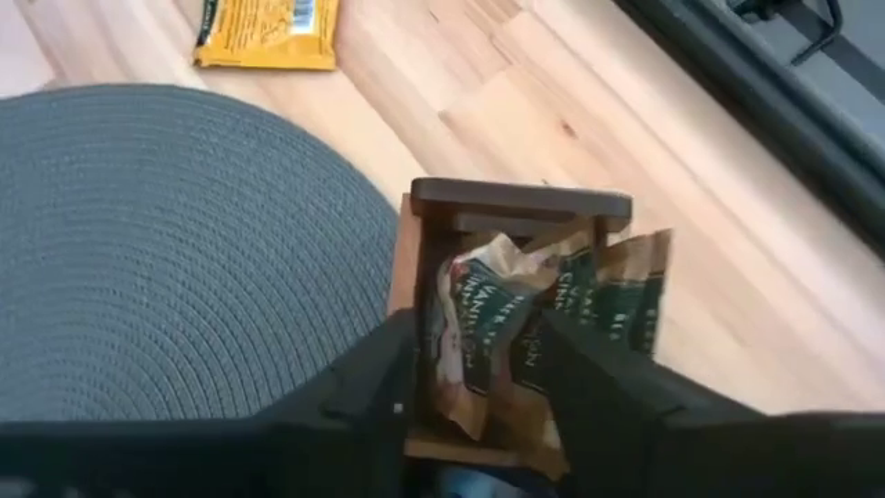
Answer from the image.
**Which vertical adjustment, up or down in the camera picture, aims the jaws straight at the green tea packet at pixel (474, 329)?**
down

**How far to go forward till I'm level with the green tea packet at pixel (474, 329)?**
22 millimeters

